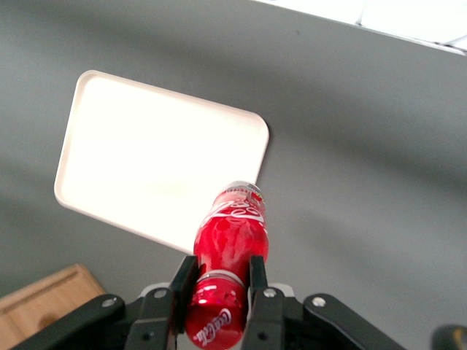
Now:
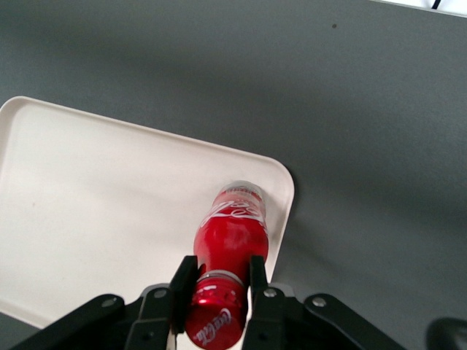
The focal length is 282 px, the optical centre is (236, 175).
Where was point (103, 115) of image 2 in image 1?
[148, 85]
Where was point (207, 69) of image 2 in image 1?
[217, 57]
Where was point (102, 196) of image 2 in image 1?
[147, 138]
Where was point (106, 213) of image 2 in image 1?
[149, 149]
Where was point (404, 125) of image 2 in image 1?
[337, 98]
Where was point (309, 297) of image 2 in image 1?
on the gripper
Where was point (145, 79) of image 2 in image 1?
[176, 62]
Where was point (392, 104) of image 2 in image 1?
[331, 84]
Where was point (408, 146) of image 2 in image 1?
[339, 110]
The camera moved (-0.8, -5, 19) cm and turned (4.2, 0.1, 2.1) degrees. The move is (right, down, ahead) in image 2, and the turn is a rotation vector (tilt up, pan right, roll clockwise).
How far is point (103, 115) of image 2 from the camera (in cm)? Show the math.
Same point in image 1: (148, 85)
Lens distortion: small
With the camera's turn undone = (148, 85) rotated by (-4.2, -0.1, -2.1) degrees = (146, 110)
Parallax in x = 146 - 103 = 43 px
Pixels from centre = 146 - 236 = -90 px
Depth = (focal length * move right - pixels from centre * move ahead) / parallax = (282 * (-0.8) - (-90) * 19) / 43 = (-225.6 - (-1710)) / 43 = 1484.4 / 43 = 34.5 cm
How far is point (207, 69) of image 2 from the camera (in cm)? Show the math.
Same point in image 1: (217, 57)
Lens distortion: small
With the camera's turn undone = (217, 57) rotated by (-4.2, -0.1, -2.1) degrees = (213, 81)
Parallax in y = 81 - 69 = 12 px
Pixels from centre = 81 - 175 = -94 px
Depth = (focal length * move down - pixels from centre * move ahead) / parallax = (282 * (-5) - (-94) * 19) / 12 = (-1410 - (-1786)) / 12 = 376 / 12 = 31.3 cm
